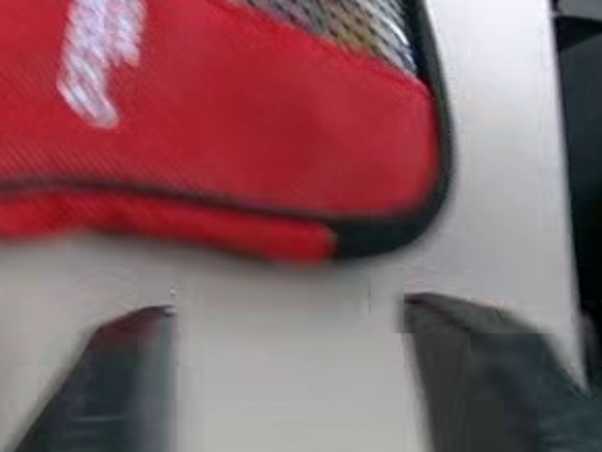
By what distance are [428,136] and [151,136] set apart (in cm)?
6.2

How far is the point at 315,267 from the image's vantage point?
0.171 m

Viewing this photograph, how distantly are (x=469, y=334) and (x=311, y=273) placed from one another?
0.088 metres

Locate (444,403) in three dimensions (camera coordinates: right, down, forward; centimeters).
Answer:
(1.5, 1.8, 8.7)

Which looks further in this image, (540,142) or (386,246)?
(540,142)

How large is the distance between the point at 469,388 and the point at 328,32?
0.437 feet

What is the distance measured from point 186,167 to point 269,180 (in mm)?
17

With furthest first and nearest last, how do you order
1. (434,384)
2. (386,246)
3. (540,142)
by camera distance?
(540,142), (386,246), (434,384)

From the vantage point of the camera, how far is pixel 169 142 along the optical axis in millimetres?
165

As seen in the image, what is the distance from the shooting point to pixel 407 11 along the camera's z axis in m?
0.210

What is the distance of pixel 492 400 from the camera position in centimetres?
7.4

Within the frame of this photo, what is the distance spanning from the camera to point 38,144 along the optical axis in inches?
6.03

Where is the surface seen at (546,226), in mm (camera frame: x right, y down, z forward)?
(60, 0, 210)

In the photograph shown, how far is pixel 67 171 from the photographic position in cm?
15.2

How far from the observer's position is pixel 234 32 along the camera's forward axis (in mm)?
188

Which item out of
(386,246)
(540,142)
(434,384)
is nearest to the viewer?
(434,384)

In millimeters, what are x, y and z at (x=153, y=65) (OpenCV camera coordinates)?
(-32, -35, 176)

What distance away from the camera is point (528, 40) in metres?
0.267

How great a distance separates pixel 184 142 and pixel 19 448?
105mm

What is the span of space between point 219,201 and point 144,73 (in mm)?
36

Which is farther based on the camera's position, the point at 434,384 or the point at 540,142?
the point at 540,142

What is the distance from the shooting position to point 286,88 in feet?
0.605
